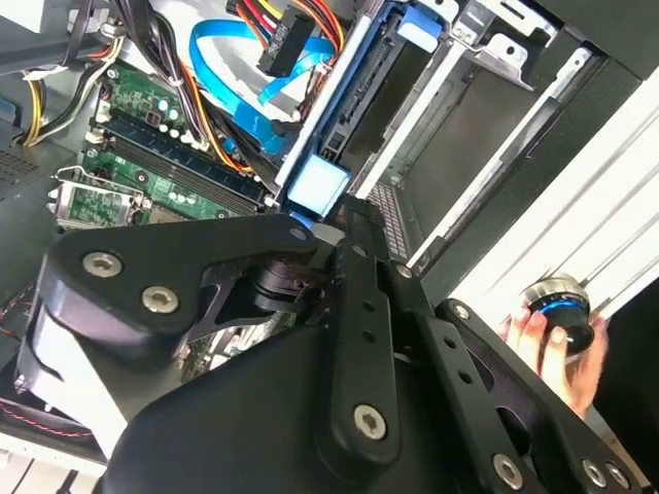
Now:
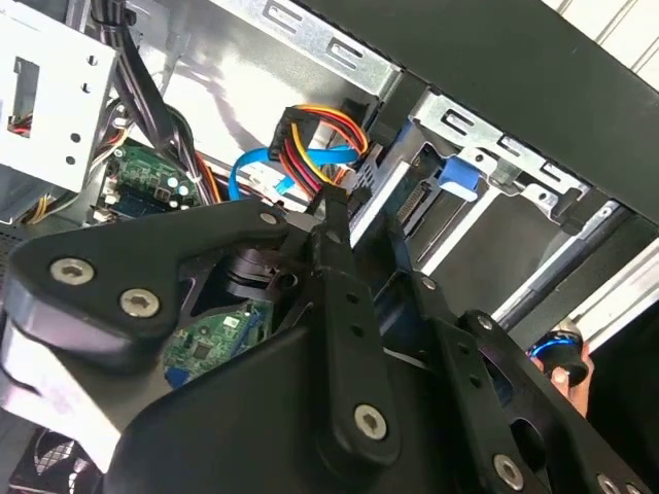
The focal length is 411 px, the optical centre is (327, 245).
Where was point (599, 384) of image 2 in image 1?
[617, 378]
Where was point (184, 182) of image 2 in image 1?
[175, 107]
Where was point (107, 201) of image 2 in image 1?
[98, 120]
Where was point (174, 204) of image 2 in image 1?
[164, 128]
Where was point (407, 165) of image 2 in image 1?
[368, 19]
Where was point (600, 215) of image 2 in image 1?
[573, 67]
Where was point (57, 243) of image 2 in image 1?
on the gripper
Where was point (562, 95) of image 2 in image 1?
out of view
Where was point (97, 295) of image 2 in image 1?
on the gripper
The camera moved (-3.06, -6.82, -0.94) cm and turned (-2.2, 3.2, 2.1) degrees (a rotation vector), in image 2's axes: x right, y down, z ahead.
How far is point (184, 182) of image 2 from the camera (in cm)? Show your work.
In image 1: (175, 107)
Lens distortion: small
Corrected for the turn = (175, 107) rotated by (2.2, -3.2, -2.1) degrees = (141, 92)
Disparity in y = 92 - 182 = -90 px
Pixels from centre = 92 - 245 = -153 px
Depth = (focal length * move down - pixels from centre * move ahead) / disparity = (411 * (-6.82) - (-153) * (-0.94)) / (-90) = (-2803.02 - 143.82) / (-90) = -2946.84 / (-90) = 32.7 cm
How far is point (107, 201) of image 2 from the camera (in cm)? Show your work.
In image 1: (98, 120)
Lens distortion: small
Corrected for the turn = (98, 120) rotated by (2.2, -3.2, -2.1) degrees = (59, 107)
Disparity in y = 107 - 201 = -94 px
Pixels from centre = 107 - 245 = -138 px
Depth = (focal length * move down - pixels from centre * move ahead) / disparity = (411 * (-6.82) - (-138) * (-0.94)) / (-94) = (-2803.02 - 129.72) / (-94) = -2932.74 / (-94) = 31.2 cm
